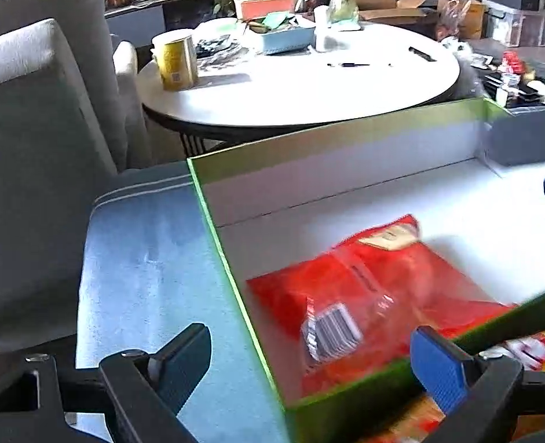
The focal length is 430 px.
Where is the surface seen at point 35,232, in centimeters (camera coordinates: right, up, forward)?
(-32.6, -1.3, 53.3)

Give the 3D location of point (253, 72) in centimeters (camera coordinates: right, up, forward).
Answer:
(-4.4, 32.0, 89.9)

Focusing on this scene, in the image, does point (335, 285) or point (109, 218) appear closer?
point (335, 285)

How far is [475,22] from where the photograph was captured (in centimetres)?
229.9

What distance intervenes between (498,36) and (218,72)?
2264 mm

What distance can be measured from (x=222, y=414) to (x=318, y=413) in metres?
0.083

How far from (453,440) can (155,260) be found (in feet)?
0.940

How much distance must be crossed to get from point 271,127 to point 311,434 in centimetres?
57.9

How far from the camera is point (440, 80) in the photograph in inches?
31.80

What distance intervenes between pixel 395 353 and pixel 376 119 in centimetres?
20.6

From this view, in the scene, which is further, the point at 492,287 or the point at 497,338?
the point at 492,287

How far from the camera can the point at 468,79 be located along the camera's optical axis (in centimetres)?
88.2

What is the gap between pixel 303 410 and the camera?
15.4 cm

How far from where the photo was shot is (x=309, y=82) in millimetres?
823

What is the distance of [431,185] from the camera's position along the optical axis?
0.362m

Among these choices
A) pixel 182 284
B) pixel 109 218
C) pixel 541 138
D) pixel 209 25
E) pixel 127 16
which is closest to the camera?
pixel 541 138

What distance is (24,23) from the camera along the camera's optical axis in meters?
0.377

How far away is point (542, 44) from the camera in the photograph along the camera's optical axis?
2357 mm

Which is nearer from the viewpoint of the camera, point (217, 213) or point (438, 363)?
point (438, 363)

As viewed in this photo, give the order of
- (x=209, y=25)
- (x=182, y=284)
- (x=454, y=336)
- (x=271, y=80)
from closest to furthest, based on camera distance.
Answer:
(x=454, y=336) → (x=182, y=284) → (x=271, y=80) → (x=209, y=25)

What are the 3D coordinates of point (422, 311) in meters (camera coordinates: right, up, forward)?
(0.071, -0.043, 0.195)

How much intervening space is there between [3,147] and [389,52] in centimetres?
85.9

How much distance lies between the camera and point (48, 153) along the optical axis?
42.3 cm
